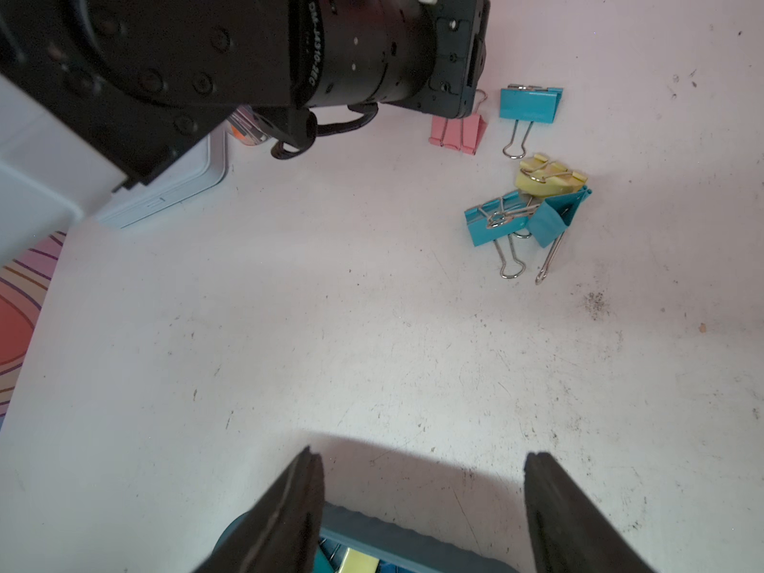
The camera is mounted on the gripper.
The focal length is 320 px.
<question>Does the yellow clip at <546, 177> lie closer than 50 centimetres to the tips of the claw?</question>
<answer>yes</answer>
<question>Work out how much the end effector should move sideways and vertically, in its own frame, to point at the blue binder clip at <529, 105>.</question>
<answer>right: 8.8 centimetres, up: 9.6 centimetres</answer>
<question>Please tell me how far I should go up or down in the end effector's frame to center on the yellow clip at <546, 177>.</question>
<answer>up: 4.6 centimetres</answer>
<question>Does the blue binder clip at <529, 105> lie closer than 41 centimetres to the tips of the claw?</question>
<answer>yes</answer>
